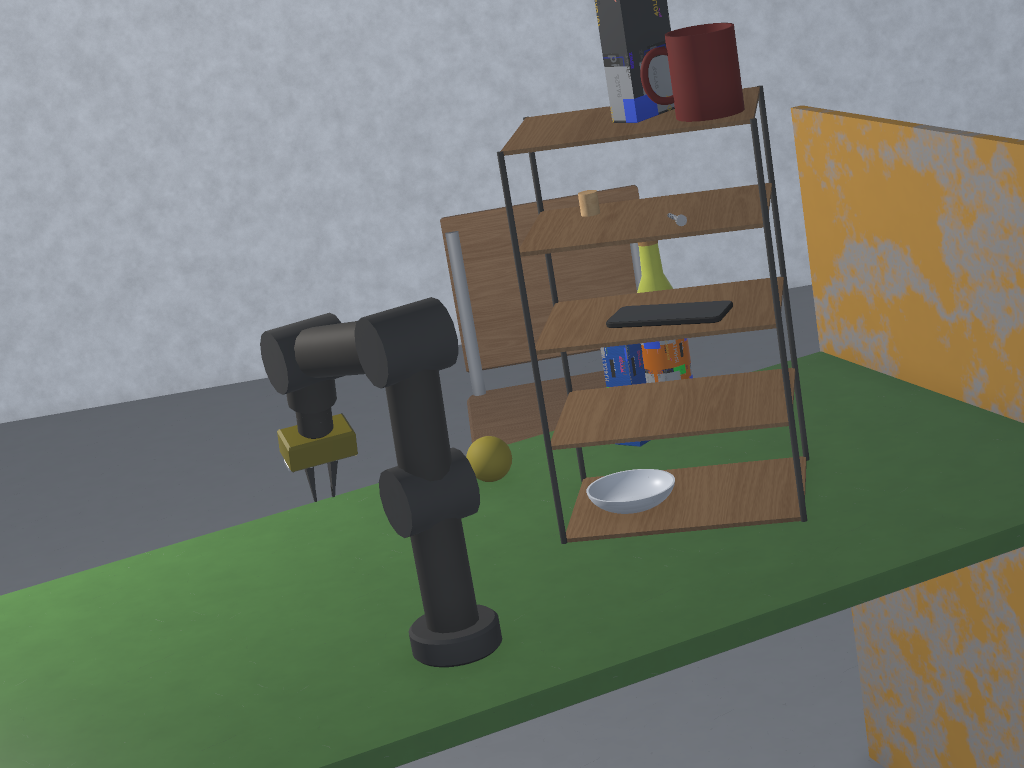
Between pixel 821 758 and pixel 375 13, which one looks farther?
pixel 375 13

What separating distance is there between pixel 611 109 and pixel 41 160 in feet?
13.087

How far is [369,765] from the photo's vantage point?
2.196m

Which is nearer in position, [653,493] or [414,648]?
[414,648]

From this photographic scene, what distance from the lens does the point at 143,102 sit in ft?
20.351

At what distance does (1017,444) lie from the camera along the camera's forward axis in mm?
2756

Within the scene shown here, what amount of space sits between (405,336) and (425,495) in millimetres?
191

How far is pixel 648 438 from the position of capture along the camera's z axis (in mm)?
2615

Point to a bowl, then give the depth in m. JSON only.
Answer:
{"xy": [631, 490], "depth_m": 2.787}

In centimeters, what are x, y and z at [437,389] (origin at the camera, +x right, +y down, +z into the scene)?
(-8.4, 0.6, 229.4)

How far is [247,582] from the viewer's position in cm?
272.6

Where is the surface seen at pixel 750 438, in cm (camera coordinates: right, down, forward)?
(34.6, 7.9, 295.1)

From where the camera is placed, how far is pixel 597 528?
2.693 meters

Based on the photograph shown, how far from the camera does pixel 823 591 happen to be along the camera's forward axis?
2.399m

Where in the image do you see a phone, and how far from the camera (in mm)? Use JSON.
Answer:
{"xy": [670, 314], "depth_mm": 2630}

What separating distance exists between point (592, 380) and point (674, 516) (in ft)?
5.385

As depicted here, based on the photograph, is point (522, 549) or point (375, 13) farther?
point (375, 13)

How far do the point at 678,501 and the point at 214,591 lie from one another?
0.634 metres

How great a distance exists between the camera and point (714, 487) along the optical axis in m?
2.768
